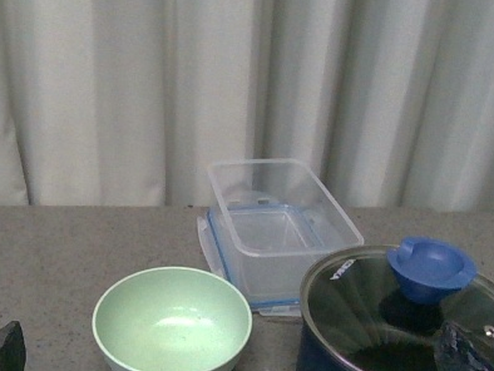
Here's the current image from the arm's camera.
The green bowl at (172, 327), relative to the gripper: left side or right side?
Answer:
left
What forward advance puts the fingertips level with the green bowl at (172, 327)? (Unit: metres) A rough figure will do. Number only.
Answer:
0.29
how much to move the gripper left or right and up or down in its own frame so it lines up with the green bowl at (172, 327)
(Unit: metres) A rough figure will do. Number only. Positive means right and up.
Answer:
[-0.02, -0.26]
